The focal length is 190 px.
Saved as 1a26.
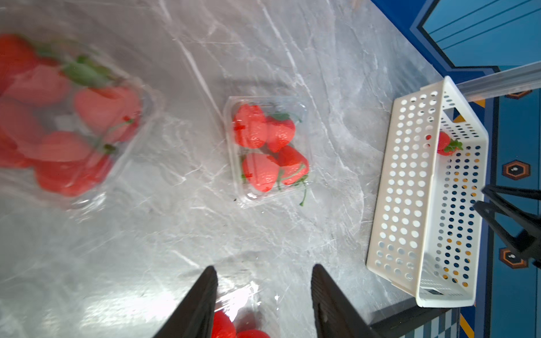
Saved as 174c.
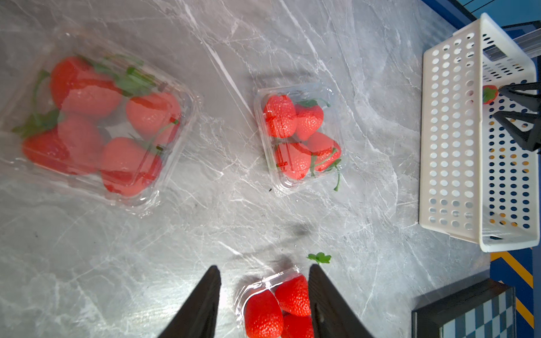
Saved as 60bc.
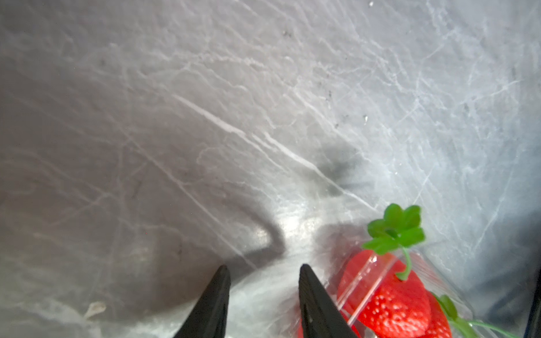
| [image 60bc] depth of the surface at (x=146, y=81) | 7.2 centimetres. |
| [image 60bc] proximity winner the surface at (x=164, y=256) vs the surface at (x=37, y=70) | The surface at (x=37, y=70). |
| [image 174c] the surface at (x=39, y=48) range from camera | 14.5 centimetres. |
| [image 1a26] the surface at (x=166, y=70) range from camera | 18.4 centimetres. |
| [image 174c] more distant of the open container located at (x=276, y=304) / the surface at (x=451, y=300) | The surface at (x=451, y=300). |
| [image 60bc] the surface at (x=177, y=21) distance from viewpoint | 7.2 centimetres. |
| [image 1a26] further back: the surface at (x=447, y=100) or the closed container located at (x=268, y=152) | The surface at (x=447, y=100). |
